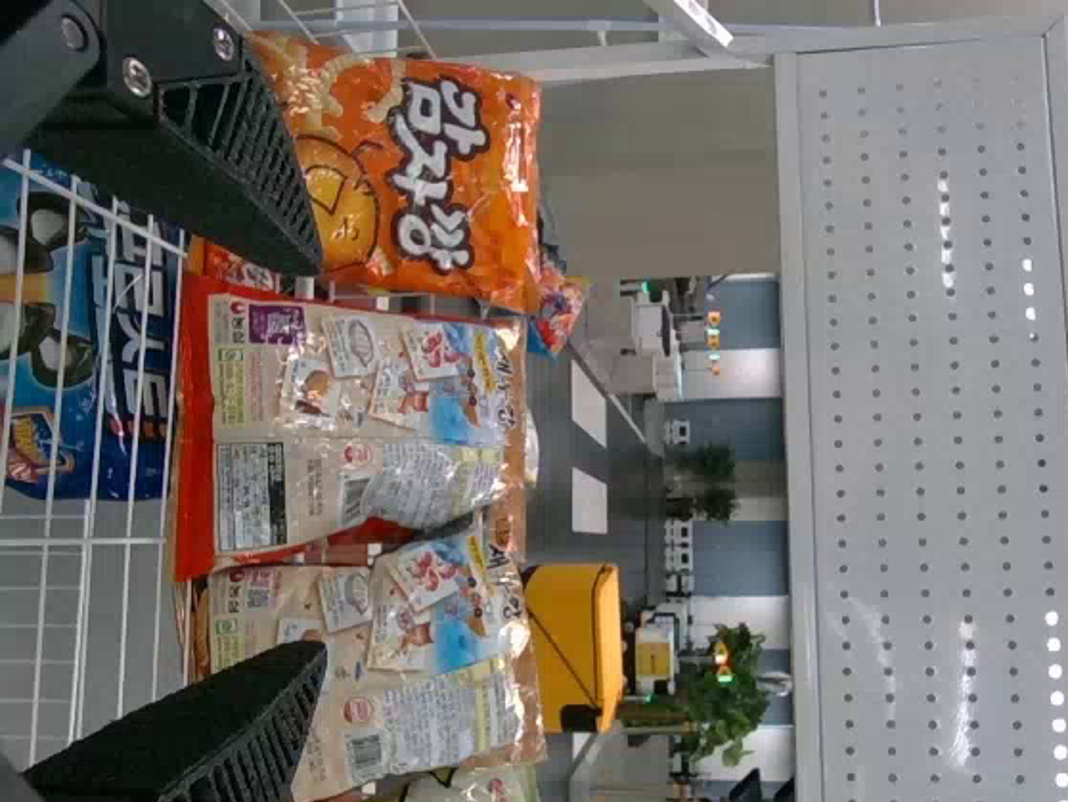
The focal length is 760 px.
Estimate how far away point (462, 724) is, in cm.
44.6
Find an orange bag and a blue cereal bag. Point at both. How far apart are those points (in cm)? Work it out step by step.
Orange bag: pixel (414, 148), depth: about 46.7 cm
Blue cereal bag: pixel (62, 330), depth: about 43.5 cm
Gap across the image: about 23.0 cm
Depth gap = 46.7 - 43.5 = 3.2 cm
Distance = sqrt(gap across the image^2 + depth gap^2) = sqrt(23.0^2 + 3.2^2) = 23.2 cm
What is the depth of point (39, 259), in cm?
43.4
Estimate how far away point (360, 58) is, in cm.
45.7
